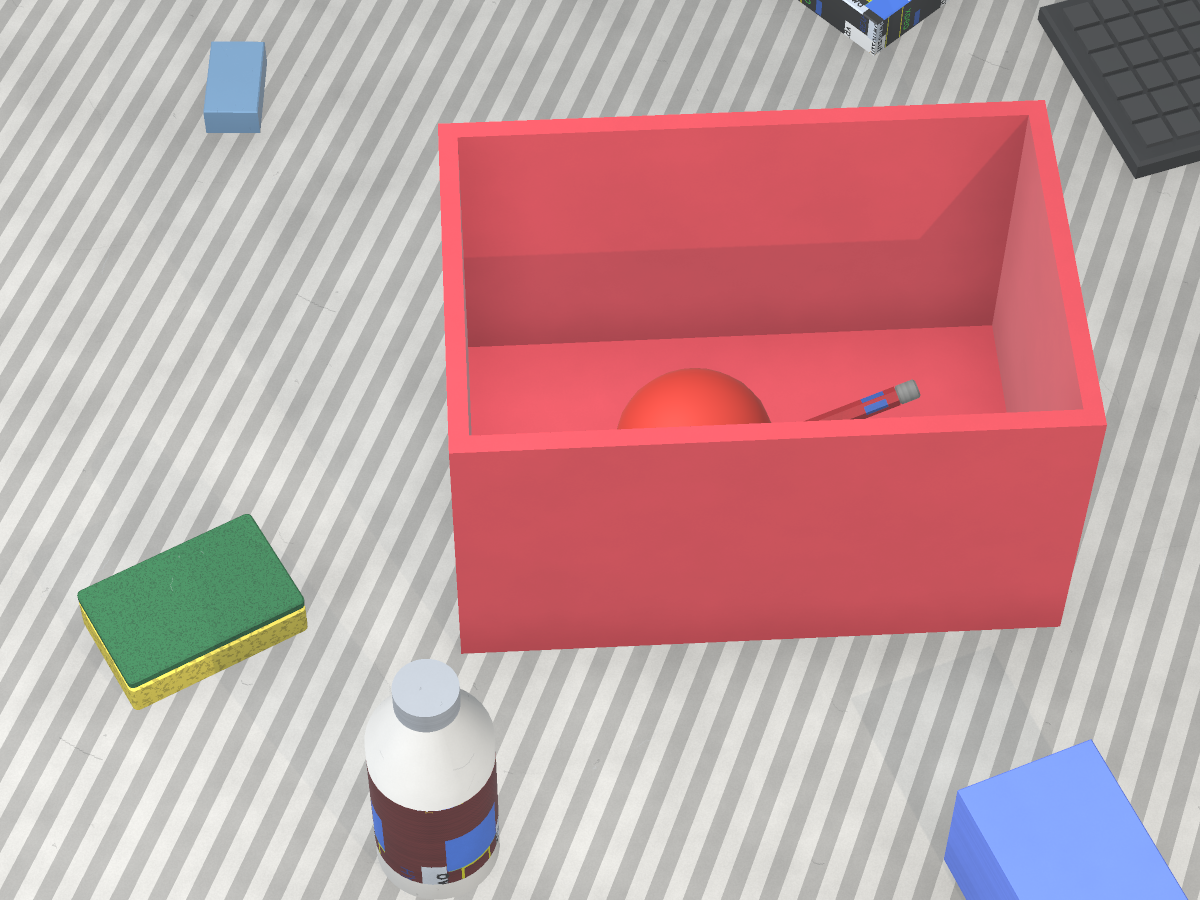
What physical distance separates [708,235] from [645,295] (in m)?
0.06

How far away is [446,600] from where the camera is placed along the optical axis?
1536 mm

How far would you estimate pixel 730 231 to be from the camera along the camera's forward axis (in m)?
1.56

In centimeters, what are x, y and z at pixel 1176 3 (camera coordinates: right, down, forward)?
(33.3, -25.8, 176.3)

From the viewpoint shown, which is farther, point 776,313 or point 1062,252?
point 776,313

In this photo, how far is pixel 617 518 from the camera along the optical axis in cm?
143.0

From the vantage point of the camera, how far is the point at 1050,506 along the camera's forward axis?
4.730 feet

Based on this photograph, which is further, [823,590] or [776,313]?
[776,313]

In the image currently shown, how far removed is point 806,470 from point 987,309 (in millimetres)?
260

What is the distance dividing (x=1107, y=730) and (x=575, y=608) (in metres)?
0.27

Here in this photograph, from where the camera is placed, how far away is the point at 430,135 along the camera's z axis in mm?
1720

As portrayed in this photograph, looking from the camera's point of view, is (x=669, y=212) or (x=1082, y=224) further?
(x=1082, y=224)

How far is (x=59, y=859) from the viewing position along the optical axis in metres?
1.45

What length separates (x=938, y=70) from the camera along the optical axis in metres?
1.75

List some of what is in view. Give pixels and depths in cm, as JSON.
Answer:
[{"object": "block", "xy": [235, 87], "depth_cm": 171.6}, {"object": "sponge", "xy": [192, 611], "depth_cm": 149.9}]

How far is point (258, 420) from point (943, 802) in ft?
1.36

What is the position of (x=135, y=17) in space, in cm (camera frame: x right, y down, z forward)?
(-27.0, -25.1, 177.3)

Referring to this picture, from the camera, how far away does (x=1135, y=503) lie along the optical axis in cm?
157.3
